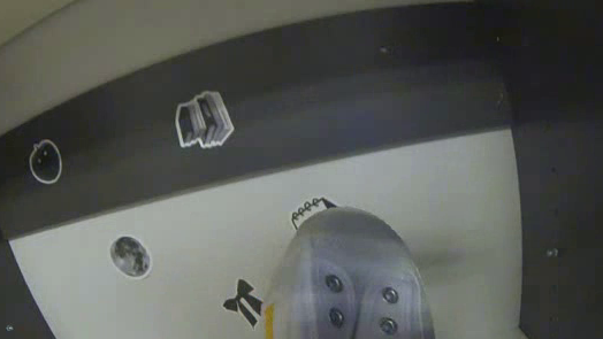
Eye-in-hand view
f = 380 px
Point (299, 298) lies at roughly 139mm from the camera.
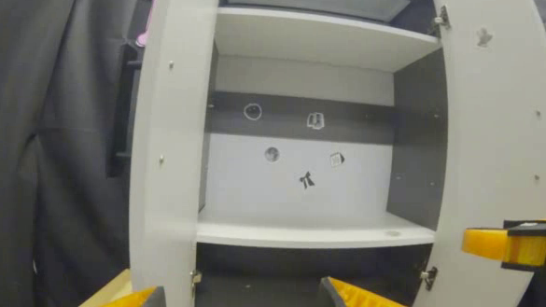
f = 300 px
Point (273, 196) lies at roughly 765mm from the camera.
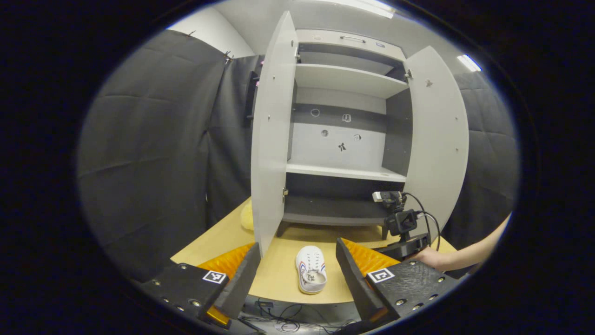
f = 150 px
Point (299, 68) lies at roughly 485mm from the camera.
